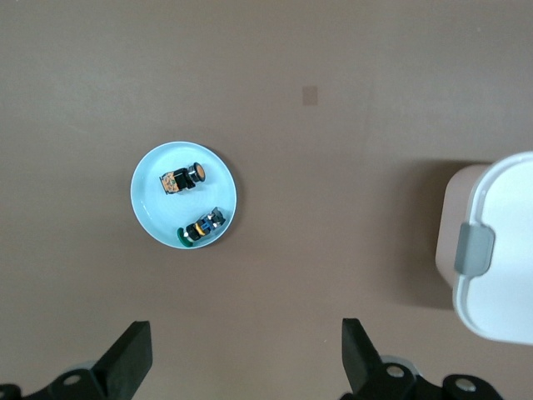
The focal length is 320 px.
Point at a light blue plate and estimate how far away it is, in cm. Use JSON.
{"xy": [161, 212], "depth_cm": 57.6}
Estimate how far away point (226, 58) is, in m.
0.52
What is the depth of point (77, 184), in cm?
58.3
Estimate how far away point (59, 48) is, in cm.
54.3
